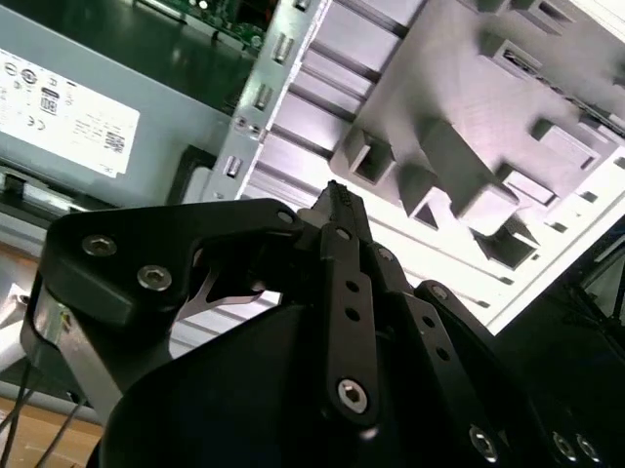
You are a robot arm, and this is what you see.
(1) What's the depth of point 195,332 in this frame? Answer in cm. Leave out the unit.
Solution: 48.9
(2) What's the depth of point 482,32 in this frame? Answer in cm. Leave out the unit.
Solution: 29.7
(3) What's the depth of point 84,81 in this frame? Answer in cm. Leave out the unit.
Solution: 18.4
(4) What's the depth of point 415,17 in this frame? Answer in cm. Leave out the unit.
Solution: 29.8
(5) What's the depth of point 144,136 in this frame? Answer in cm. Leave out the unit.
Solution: 19.7
